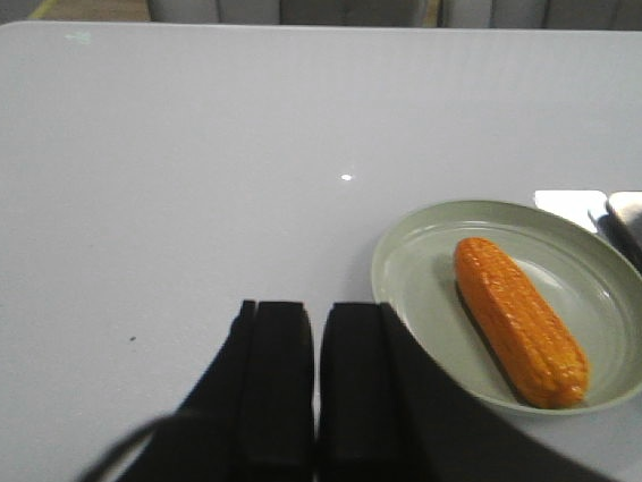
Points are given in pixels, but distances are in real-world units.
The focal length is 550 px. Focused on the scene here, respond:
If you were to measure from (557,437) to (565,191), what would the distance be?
265 millimetres

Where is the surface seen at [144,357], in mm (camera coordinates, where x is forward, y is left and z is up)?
(377, 118, -78)

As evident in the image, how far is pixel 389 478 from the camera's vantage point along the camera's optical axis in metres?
0.079

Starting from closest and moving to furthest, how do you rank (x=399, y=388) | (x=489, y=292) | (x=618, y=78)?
(x=399, y=388), (x=489, y=292), (x=618, y=78)

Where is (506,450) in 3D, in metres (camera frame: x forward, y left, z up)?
(0.069, -0.022, -0.025)

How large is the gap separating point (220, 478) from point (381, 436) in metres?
0.025

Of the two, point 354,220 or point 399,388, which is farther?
point 354,220

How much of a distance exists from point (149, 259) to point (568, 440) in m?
0.320

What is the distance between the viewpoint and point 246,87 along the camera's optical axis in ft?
2.180

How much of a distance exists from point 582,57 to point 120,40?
636 mm

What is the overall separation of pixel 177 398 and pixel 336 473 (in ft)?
0.985

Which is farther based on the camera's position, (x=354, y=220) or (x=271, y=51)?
(x=271, y=51)

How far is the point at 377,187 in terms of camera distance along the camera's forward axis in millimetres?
525

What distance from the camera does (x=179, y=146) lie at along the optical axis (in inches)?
22.23

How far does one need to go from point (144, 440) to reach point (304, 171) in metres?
0.292

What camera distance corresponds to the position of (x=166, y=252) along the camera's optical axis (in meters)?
0.451

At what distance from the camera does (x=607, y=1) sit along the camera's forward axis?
1.061 meters

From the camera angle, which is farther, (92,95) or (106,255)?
(92,95)

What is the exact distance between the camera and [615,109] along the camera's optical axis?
0.656m

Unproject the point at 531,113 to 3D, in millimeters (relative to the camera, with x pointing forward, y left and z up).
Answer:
(641, -244, 147)

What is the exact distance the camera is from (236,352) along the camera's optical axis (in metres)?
0.096

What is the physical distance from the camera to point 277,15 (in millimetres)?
1065

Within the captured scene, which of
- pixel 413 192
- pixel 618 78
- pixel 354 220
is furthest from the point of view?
pixel 618 78
